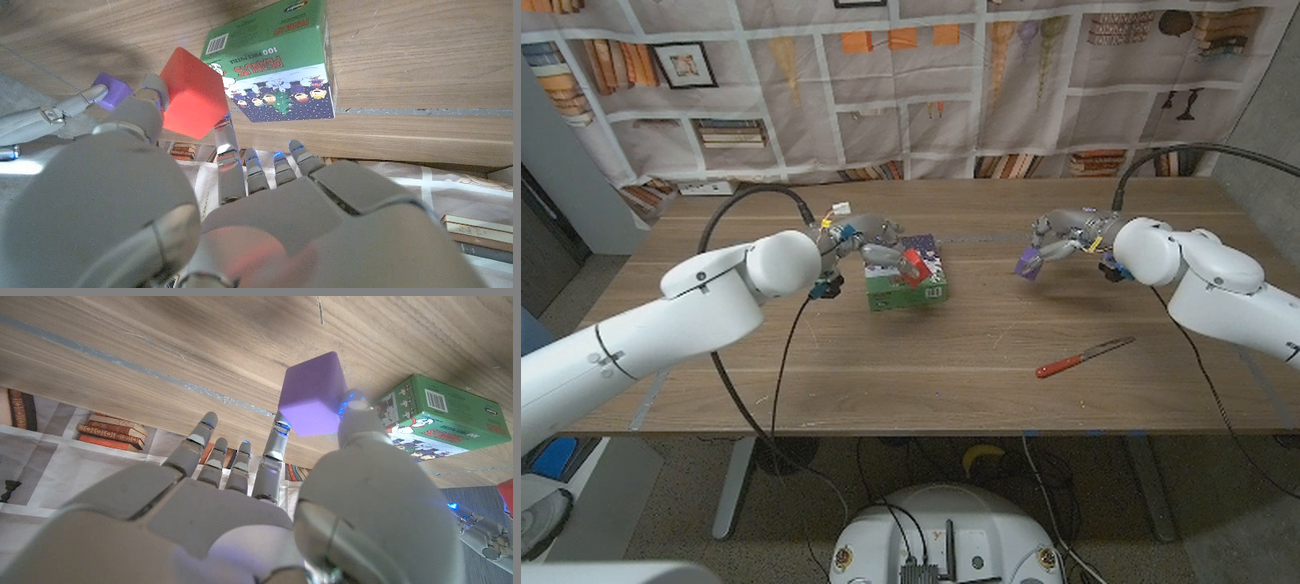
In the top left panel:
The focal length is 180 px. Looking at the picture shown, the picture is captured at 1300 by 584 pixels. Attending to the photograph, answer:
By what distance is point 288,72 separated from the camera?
21.5 centimetres

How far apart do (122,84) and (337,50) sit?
310 millimetres

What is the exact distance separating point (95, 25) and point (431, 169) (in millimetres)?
760

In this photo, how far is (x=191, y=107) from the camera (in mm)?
135

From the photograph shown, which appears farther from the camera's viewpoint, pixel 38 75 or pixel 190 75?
pixel 38 75

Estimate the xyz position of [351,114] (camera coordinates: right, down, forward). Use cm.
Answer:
(19.4, -6.0, 35.2)

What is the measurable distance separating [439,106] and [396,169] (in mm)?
246

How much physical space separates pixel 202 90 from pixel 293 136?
390mm

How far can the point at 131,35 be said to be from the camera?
0.29 m

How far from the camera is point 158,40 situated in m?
0.29

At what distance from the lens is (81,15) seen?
277 millimetres

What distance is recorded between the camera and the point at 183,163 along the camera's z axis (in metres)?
0.78

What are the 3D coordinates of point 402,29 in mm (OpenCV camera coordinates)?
(164, -120, 196)

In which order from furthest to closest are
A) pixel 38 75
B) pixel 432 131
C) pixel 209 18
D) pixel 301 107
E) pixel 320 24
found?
pixel 38 75 → pixel 432 131 → pixel 301 107 → pixel 209 18 → pixel 320 24

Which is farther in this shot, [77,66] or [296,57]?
[77,66]

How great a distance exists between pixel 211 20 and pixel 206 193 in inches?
22.41

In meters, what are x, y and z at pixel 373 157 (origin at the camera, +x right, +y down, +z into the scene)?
(0.339, 0.023, 0.501)

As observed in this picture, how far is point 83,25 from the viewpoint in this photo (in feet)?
0.97

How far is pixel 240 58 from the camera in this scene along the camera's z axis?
8.39 inches

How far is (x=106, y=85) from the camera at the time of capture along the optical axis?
0.861 feet

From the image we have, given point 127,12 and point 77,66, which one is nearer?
point 127,12

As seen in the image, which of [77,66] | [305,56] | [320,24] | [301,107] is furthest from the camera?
[77,66]

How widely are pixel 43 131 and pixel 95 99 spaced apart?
0.211 ft
